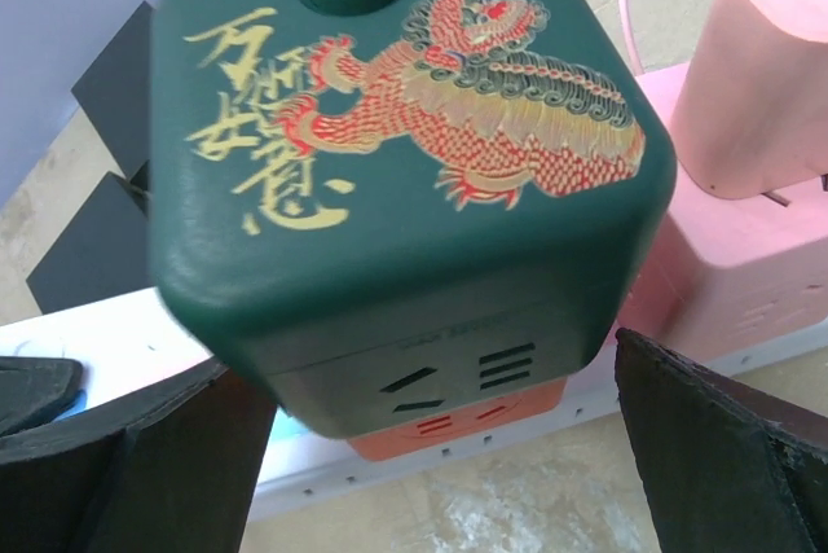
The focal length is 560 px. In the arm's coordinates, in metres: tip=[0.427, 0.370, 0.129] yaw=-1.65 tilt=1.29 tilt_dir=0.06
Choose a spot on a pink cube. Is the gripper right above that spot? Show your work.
Pink cube: at (761, 268)
Going straight down, the gripper lands at: (561, 411)
Error right in the picture ≈ 0.077 m
Error up in the picture ≈ 0.010 m
Picture right, in the arm's axes = (cos(yaw), sin(yaw)) = (cos(-1.65), sin(-1.65)) = (-0.079, -0.997)
Picture up, in the arm's axes = (-sin(yaw), cos(yaw)) = (0.997, -0.079)
Move = error right × picture right + error up × picture up = 0.077 × (-0.079, -0.997) + 0.010 × (0.997, -0.079) = (0.004, -0.078) m
New position = tip + move = (0.427, 0.370) + (0.004, -0.078) = (0.431, 0.292) m
Length of the move = √(0.004² + (-0.078)²) = 0.078 m
Lined up (within 0.02 m)? 0.078 ≥ 0.02, so no
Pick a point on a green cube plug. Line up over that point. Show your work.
Green cube plug: at (399, 178)
Going straight down, the gripper lands at: (561, 411)
Error right in the picture ≈ 0.034 m, ignoring height (the point only appears left of the landing spot because of the viewpoint)
Error up in the picture ≈ -0.003 m
Picture right, in the arm's axes = (cos(yaw), sin(yaw)) = (cos(-1.65), sin(-1.65)) = (-0.079, -0.997)
Picture up, in the arm's axes = (-sin(yaw), cos(yaw)) = (0.997, -0.079)
Move = error right × picture right + error up × picture up = 0.034 × (-0.079, -0.997) + (-0.003) × (0.997, -0.079) = (-0.006, -0.034) m
New position = tip + move = (0.427, 0.370) + (-0.006, -0.034) = (0.421, 0.336) m
Length of the move = √((-0.006)² + (-0.034)²) = 0.035 m
Lined up before moving (within 0.02 m)? 0.035 ≥ 0.02, so no
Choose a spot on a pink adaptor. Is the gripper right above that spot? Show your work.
Pink adaptor: at (813, 74)
Going straight down, the gripper lands at: (561, 411)
Error right in the picture ≈ 0.089 m
Error up in the picture ≈ 0.028 m
Picture right, in the arm's axes = (cos(yaw), sin(yaw)) = (cos(-1.65), sin(-1.65)) = (-0.079, -0.997)
Picture up, in the arm's axes = (-sin(yaw), cos(yaw)) = (0.997, -0.079)
Move = error right × picture right + error up × picture up = 0.089 × (-0.079, -0.997) + 0.028 × (0.997, -0.079) = (0.021, -0.091) m
New position = tip + move = (0.427, 0.370) + (0.021, -0.091) = (0.448, 0.279) m
Length of the move = √(0.021² + (-0.091)²) = 0.093 m
Lined up (within 0.02 m)? 0.093 ≥ 0.02, so no
